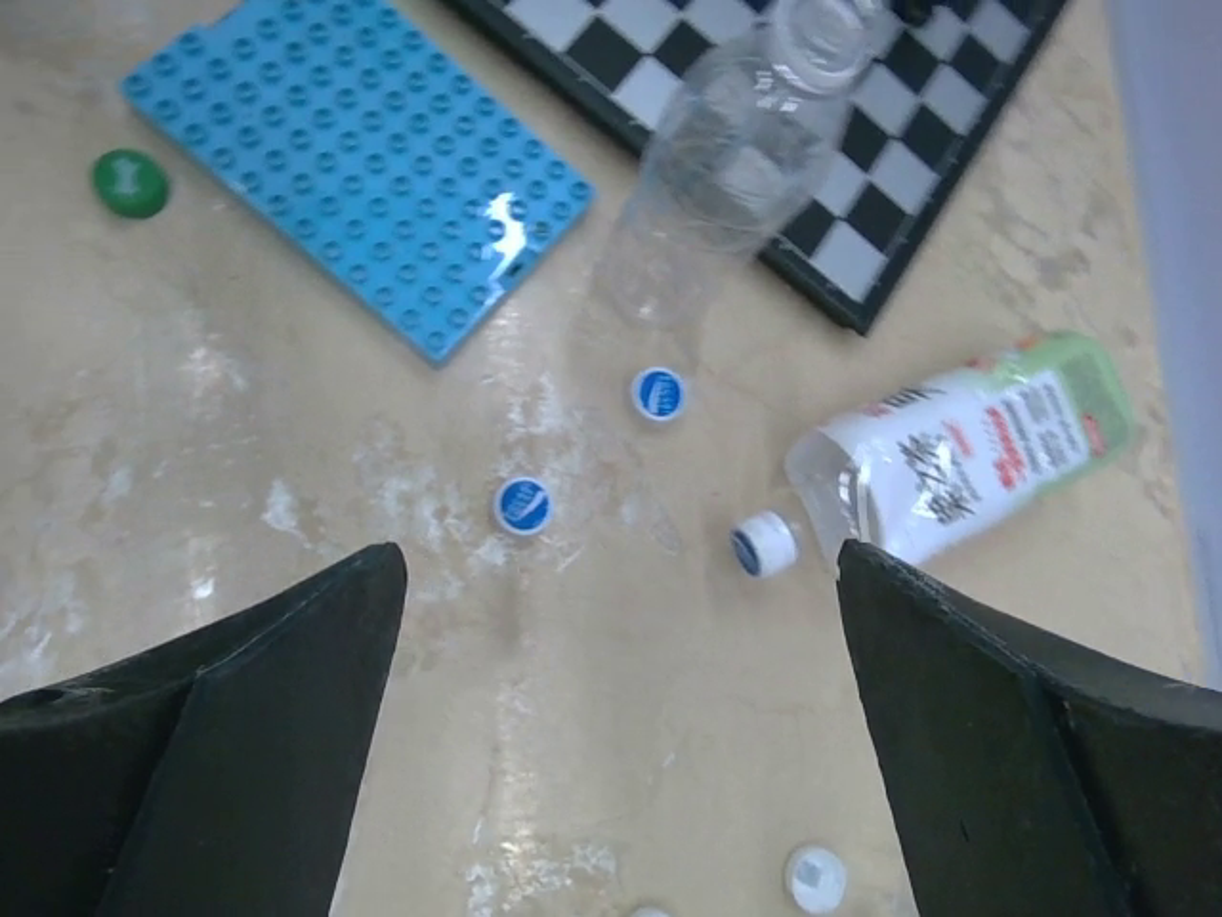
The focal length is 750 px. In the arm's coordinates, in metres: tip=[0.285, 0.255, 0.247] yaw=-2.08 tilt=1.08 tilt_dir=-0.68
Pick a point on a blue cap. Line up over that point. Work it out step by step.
Blue cap: pixel (524, 501)
Where the gripper would land: (486, 586)
Gap right in the picture ≈ 0.015 m
Gap up in the picture ≈ 0.041 m
Picture right, in the arm's axes = (cos(yaw), sin(yaw)) = (cos(-2.08), sin(-2.08)) = (-0.487, -0.873)
Picture up, in the arm's axes = (-sin(yaw), cos(yaw)) = (0.873, -0.487)
Move = gap right × picture right + gap up × picture up = 0.015 × (-0.487, -0.873) + 0.041 × (0.873, -0.487) = (0.028, -0.033) m
New position = tip + move = (0.285, 0.255) + (0.028, -0.033) = (0.313, 0.222) m
Distance to move = √(0.028² + (-0.033)²) = 0.043 m
Already lined up (within 0.02 m)? 0.043 ≥ 0.02, so no
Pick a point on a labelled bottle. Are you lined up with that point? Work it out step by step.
Labelled bottle: pixel (923, 469)
Where the gripper would land: (486, 586)
Gap right in the picture ≈ 0.199 m
Gap up in the picture ≈ 0.055 m
Picture right, in the arm's axes = (cos(yaw), sin(yaw)) = (cos(-2.08), sin(-2.08)) = (-0.487, -0.873)
Picture up, in the arm's axes = (-sin(yaw), cos(yaw)) = (0.873, -0.487)
Move = gap right × picture right + gap up × picture up = 0.199 × (-0.487, -0.873) + 0.055 × (0.873, -0.487) = (-0.049, -0.201) m
New position = tip + move = (0.285, 0.255) + (-0.049, -0.201) = (0.236, 0.054) m
Distance to move = √((-0.049)² + (-0.201)²) = 0.207 m
Lined up (within 0.02 m)? 0.207 ≥ 0.02, so no
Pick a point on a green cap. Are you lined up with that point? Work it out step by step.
Green cap: pixel (128, 182)
Where the gripper would land: (486, 586)
Gap right in the picture ≈ -0.169 m
Gap up in the picture ≈ 0.179 m
Picture right, in the arm's axes = (cos(yaw), sin(yaw)) = (cos(-2.08), sin(-2.08)) = (-0.487, -0.873)
Picture up, in the arm's axes = (-sin(yaw), cos(yaw)) = (0.873, -0.487)
Move = gap right × picture right + gap up × picture up = -0.169 × (-0.487, -0.873) + 0.179 × (0.873, -0.487) = (0.239, 0.060) m
New position = tip + move = (0.285, 0.255) + (0.239, 0.060) = (0.524, 0.315) m
Distance to move = √(0.239² + 0.060²) = 0.246 m
Lined up (within 0.02 m)? 0.246 ≥ 0.02, so no
